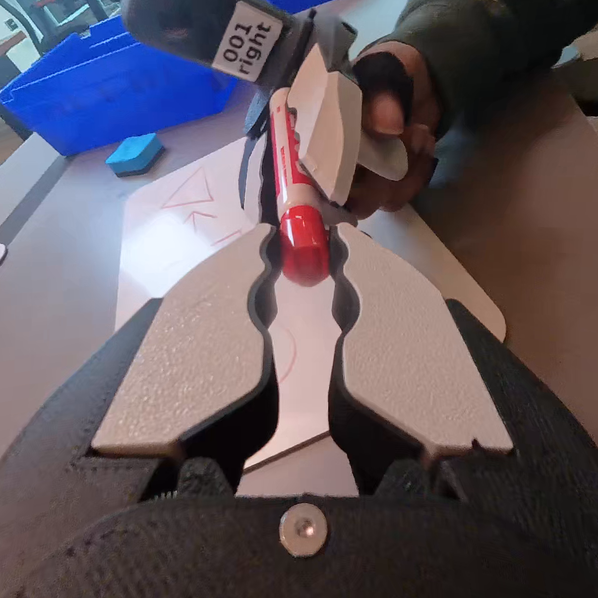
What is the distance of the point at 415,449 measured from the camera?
67mm

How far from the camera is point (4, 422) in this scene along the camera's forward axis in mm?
285

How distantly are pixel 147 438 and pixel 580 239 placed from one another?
236 millimetres

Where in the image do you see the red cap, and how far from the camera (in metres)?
[305,247], 0.125 metres

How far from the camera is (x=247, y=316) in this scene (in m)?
0.090

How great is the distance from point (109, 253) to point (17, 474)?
1.107ft

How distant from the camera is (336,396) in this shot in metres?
0.077

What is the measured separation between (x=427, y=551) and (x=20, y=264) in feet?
1.561

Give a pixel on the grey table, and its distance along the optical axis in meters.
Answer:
[577,347], 0.183 meters

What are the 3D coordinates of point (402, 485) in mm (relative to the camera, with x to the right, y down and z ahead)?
(15, 26, 61)

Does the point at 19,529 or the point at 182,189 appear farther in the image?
the point at 182,189

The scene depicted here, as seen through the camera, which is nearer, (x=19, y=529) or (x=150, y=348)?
(x=19, y=529)

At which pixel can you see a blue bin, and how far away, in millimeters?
(119, 89), 457 millimeters

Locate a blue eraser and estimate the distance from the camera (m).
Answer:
(134,153), 0.434 m

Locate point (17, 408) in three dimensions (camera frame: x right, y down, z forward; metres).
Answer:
(-0.193, 0.073, 0.288)

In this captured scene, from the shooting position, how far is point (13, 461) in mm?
65

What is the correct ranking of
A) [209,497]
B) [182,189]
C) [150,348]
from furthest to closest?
[182,189], [150,348], [209,497]

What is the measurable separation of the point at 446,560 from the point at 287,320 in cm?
20.0

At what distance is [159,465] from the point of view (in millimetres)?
65

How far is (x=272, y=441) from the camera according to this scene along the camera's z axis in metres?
0.207

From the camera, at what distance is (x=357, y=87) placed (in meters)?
0.151
